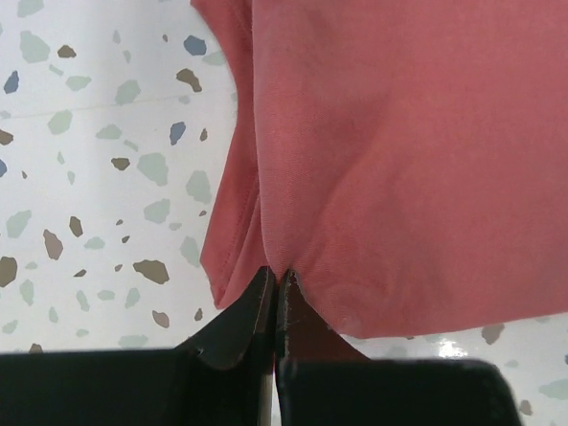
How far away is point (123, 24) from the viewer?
24.7cm

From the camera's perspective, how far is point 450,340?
9.05 inches

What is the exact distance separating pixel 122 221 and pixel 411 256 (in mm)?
184

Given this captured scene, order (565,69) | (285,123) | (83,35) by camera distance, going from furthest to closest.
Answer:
(83,35), (565,69), (285,123)

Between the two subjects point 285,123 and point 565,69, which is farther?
point 565,69

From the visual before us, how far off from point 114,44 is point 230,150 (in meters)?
0.11

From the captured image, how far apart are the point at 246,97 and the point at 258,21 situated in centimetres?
5.6

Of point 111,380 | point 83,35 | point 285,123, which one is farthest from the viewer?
point 83,35

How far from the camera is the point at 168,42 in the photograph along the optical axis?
24.4 cm

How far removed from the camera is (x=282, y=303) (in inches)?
4.09

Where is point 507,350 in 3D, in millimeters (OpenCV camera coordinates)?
(140, 87, 226)

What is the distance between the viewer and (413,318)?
0.702 ft

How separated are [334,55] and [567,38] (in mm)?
128

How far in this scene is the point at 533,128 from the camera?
0.20 m

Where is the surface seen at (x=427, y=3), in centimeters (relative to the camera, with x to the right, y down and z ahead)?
(7.8, -11.4, 19.9)

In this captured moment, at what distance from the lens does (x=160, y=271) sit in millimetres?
247

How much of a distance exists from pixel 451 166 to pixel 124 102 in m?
0.21

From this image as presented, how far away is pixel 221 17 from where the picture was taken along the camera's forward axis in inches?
9.14

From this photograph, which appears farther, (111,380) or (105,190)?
(105,190)

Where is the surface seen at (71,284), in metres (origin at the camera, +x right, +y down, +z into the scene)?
(-0.142, 0.048, 0.253)

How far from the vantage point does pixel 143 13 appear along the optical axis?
245 millimetres

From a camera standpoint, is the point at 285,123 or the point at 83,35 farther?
the point at 83,35

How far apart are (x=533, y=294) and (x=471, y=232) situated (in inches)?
2.11
